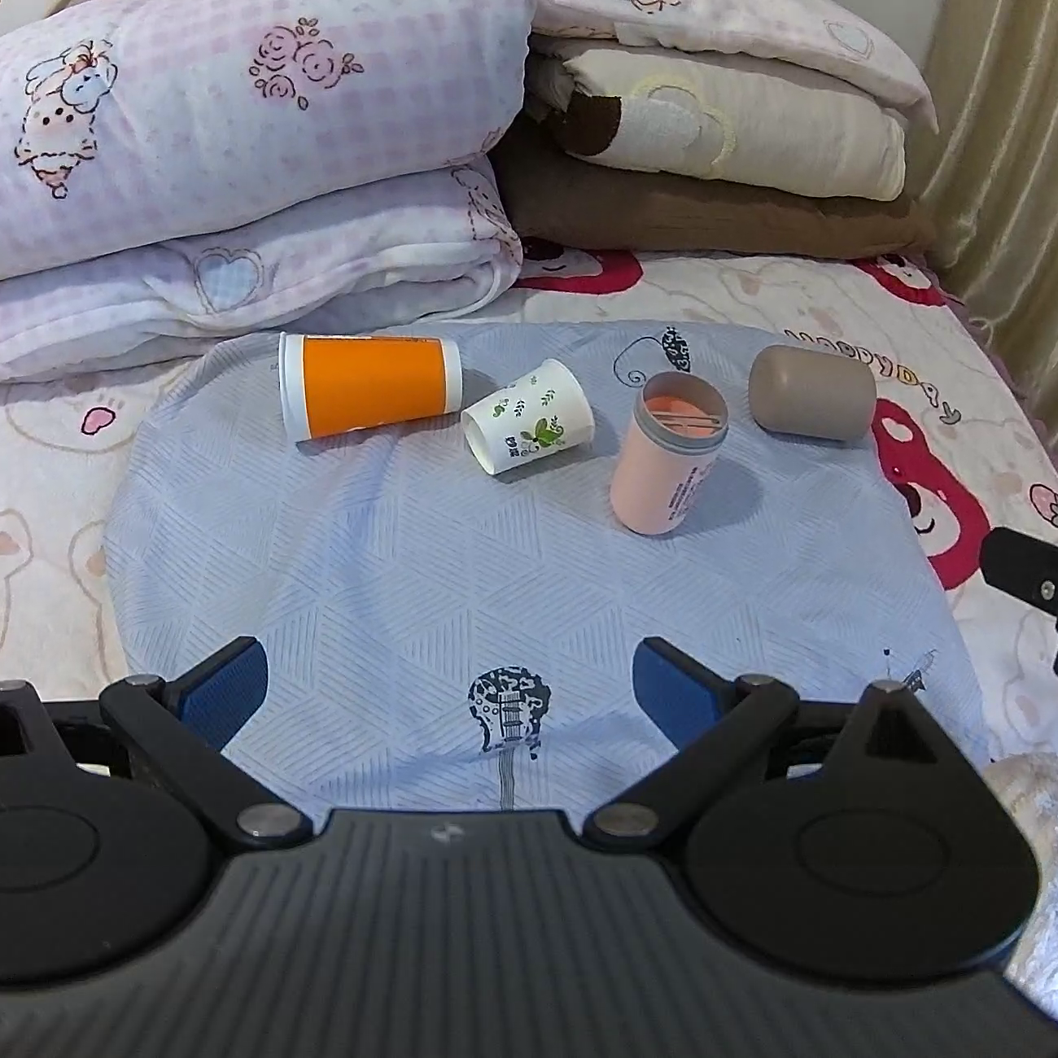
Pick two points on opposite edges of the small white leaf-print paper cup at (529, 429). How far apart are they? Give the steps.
True size: about 5.8 cm
Opposite edges: (512, 383), (541, 458)
Apparent size = sqrt((541 - 512)^2 + (458 - 383)^2) = 80 px
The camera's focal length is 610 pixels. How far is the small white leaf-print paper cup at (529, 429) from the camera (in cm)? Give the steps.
Depth = focal length * true size / apparent size = 610 * 5.8 / 80 = 44.2 cm
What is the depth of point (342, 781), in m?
0.331
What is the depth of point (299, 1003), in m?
0.036
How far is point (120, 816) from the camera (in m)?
0.056
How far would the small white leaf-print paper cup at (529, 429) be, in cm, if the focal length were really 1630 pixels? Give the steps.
Depth = focal length * true size / apparent size = 1630 * 5.8 / 80 = 118.2 cm
